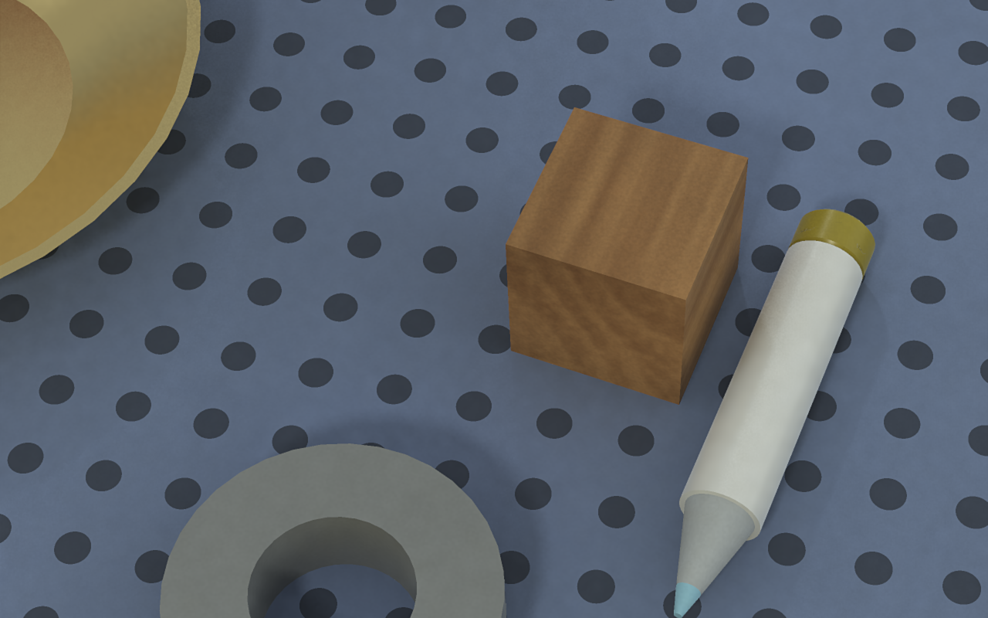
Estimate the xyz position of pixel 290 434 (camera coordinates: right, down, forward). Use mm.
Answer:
(-42, 26, 456)

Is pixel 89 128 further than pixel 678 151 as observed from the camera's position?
Yes

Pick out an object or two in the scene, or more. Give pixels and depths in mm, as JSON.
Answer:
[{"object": "marker", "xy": [769, 396], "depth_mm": 437}]

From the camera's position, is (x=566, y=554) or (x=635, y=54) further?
(x=635, y=54)

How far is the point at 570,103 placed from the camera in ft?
1.66

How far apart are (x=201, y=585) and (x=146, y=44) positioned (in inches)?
5.57

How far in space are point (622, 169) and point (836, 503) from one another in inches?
3.15

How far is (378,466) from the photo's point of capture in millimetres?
428

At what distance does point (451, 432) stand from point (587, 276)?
0.05 m

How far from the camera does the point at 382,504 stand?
42.3cm

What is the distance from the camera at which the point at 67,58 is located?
512mm

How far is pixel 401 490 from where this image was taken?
1.395 ft

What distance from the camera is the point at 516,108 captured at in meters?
0.50

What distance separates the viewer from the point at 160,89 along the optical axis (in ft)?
1.59

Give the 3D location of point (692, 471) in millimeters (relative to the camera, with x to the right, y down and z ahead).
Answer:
(39, 32, 434)

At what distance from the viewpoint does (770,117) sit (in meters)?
0.50

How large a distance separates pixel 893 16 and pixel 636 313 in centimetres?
12.5

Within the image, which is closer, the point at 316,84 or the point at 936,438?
the point at 936,438
